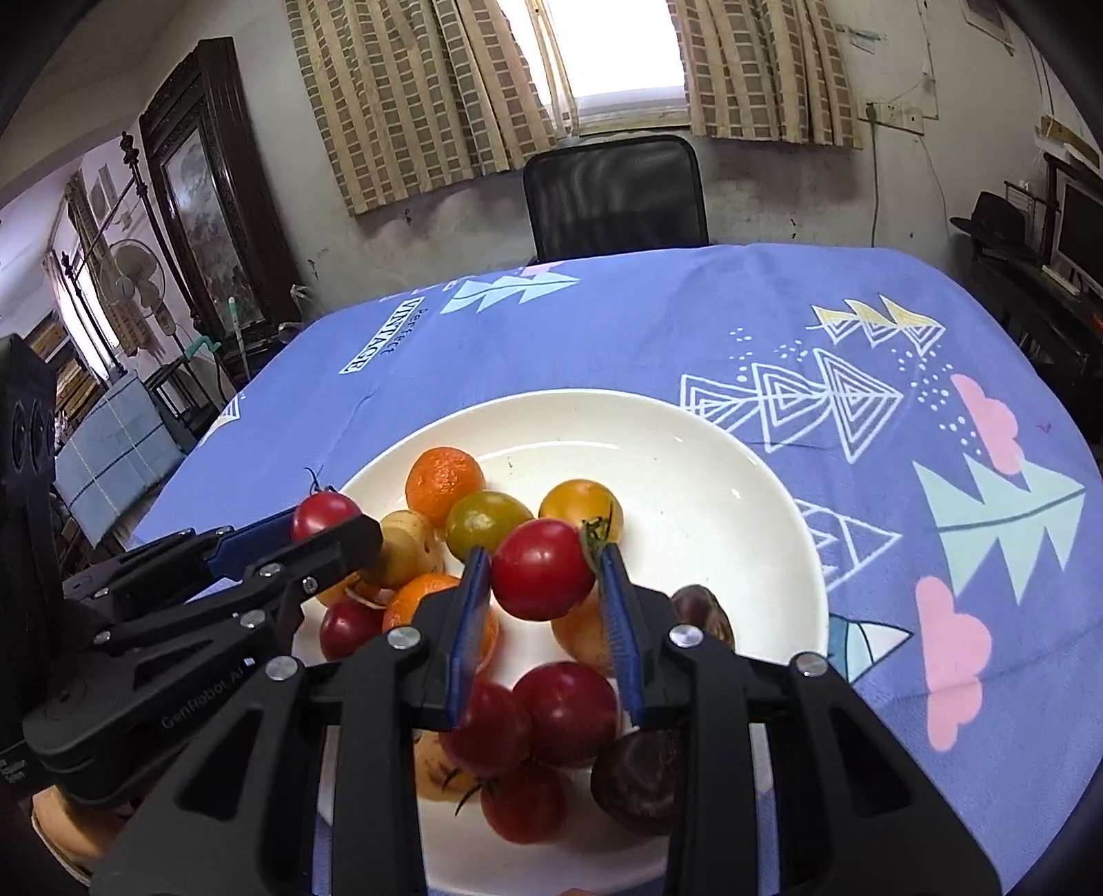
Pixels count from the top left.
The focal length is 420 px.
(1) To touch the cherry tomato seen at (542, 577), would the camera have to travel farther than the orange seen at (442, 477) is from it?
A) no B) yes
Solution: A) no
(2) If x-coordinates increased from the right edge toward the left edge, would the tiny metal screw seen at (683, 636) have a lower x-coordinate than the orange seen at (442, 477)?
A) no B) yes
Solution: B) yes
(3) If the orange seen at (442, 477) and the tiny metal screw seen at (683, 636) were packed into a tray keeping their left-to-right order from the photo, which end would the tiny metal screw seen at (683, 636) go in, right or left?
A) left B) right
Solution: B) right
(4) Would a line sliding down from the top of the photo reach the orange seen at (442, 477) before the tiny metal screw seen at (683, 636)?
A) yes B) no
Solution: A) yes
